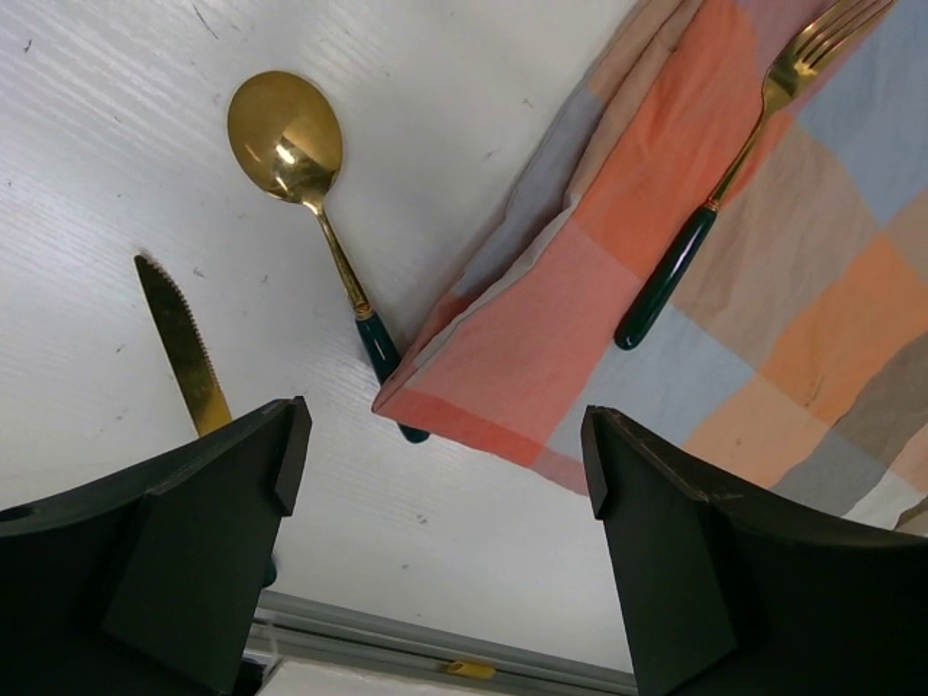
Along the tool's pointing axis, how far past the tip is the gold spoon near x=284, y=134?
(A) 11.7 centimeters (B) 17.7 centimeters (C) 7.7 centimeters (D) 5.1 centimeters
(A) 11.7 centimeters
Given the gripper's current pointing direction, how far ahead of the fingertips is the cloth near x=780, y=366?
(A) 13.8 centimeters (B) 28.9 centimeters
(A) 13.8 centimeters
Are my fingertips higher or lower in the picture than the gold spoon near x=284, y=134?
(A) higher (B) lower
(B) lower
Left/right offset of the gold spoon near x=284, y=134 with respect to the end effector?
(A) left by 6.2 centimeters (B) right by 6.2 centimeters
(A) left by 6.2 centimeters
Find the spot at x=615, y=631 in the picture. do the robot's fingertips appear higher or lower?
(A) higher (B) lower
(A) higher
